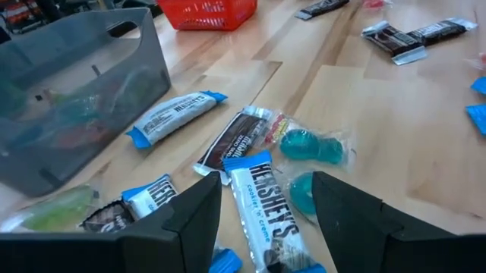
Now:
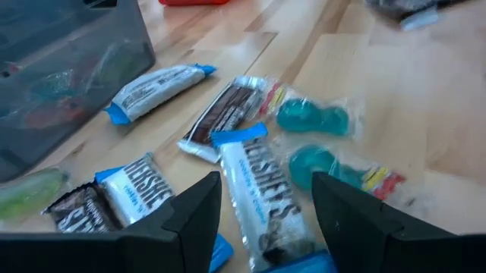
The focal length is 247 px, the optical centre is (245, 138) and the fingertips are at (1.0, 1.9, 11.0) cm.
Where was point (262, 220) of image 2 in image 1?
[267, 238]
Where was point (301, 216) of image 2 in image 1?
[299, 236]
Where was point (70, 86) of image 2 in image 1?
[96, 110]
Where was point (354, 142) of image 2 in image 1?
[346, 171]
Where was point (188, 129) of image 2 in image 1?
[202, 154]
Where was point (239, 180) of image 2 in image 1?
[247, 202]
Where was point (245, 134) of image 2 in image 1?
[252, 160]
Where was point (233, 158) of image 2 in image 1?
[242, 183]
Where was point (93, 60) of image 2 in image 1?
[116, 85]
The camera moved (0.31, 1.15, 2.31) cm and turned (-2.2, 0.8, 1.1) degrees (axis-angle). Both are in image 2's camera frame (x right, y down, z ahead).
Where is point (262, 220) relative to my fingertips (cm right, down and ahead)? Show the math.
Same point in image 1: (267, 238)
Lens distortion: small
Corrected for the turn = (267, 238) rotated by (2.2, -0.8, -1.1) degrees = (265, 227)
Shift in y = 227 − 220 = 7 px, too small to triangulate
Estimated depth ≈ 10.6 cm
Right of the camera = (x − centre x) × depth ÷ focal length = (262 − 245) × 10.6 ÷ 247 = 0.7 cm
Down from the camera = (y − centre y) × depth ÷ focal length = (220 − 138) × 10.6 ÷ 247 = 3.5 cm
Offset = (right, down, depth) − fingertips = (0.7, 3.5, 10.6) − (1.0, 1.9, 11.0) = (-0.3, 1.6, -0.4) cm
Is that point where the fingertips would close? maybe
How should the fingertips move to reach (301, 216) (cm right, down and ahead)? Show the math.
Same point in image 1: (299, 236)
Lens distortion: small
Corrected for the turn = (299, 236) rotated by (2.2, -0.8, -1.1) degrees = (296, 224)
Shift in y = 224 − 216 = 8 px, too small to triangulate
Estimated depth ≈ 10.5 cm
Right of the camera = (x − centre x) × depth ÷ focal length = (301 − 245) × 10.5 ÷ 247 = 2.4 cm
Down from the camera = (y − centre y) × depth ÷ focal length = (216 − 138) × 10.5 ÷ 247 = 3.3 cm
Offset = (right, down, depth) − fingertips = (2.4, 3.3, 10.5) − (1.0, 1.9, 11.0) = (1.4, 1.4, -0.5) cm
Is that point where the fingertips would close? maybe
